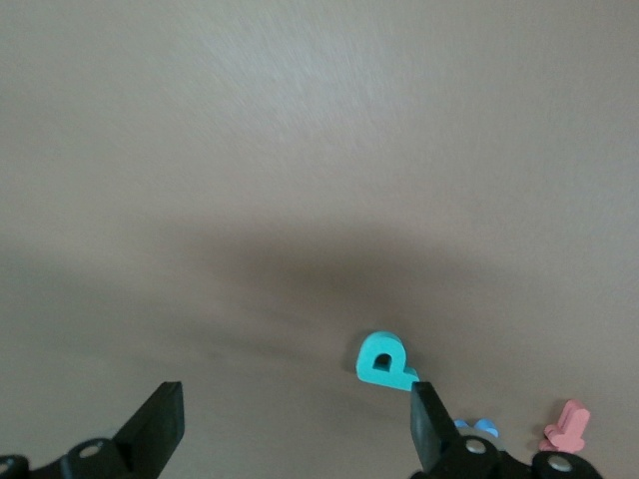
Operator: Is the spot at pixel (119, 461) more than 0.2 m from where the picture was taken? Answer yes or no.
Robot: No
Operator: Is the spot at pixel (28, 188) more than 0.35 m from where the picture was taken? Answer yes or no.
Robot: No
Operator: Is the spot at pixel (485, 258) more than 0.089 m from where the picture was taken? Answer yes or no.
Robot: Yes
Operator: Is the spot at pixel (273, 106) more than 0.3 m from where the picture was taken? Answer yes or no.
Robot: No
